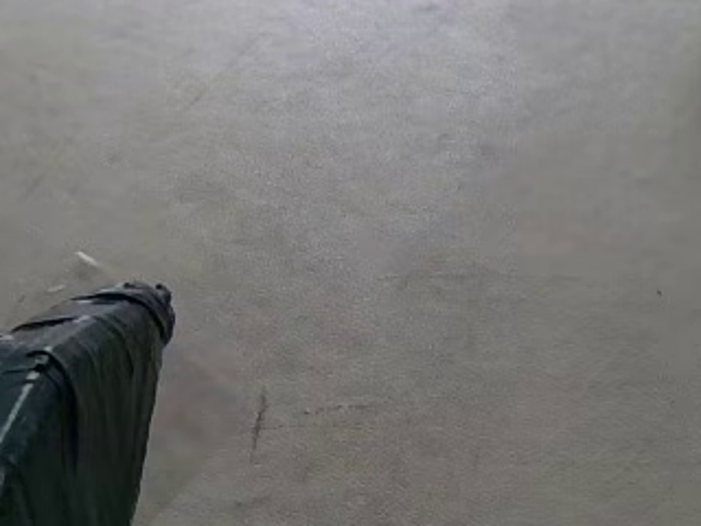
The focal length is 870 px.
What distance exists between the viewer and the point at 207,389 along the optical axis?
15.1 cm

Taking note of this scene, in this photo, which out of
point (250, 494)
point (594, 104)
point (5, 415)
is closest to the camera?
point (5, 415)

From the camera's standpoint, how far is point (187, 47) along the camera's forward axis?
212mm

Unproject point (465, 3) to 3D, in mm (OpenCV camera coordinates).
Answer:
(30, -68, 224)

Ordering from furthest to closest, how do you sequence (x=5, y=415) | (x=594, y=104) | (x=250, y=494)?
(x=594, y=104)
(x=250, y=494)
(x=5, y=415)

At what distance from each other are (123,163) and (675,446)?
0.123m

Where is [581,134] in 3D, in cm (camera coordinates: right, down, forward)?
(5.2, -2.9, 19.2)

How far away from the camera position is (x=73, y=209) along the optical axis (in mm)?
177

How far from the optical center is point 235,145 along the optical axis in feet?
0.621

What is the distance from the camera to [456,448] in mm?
144

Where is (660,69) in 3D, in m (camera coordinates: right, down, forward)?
(0.075, -0.047, 0.207)

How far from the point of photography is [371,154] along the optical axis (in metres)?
0.188

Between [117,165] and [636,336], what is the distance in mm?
111

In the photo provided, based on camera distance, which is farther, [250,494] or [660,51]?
[660,51]

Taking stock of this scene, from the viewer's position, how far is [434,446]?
14.5 centimetres

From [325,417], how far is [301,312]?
2.2 cm

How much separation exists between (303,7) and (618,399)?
13.0 cm

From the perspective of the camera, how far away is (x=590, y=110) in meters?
0.198

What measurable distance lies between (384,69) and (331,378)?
0.086 meters

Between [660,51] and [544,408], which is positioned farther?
[660,51]

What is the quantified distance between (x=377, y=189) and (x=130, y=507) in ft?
0.336

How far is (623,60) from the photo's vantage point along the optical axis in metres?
0.209

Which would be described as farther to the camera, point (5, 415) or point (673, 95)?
point (673, 95)
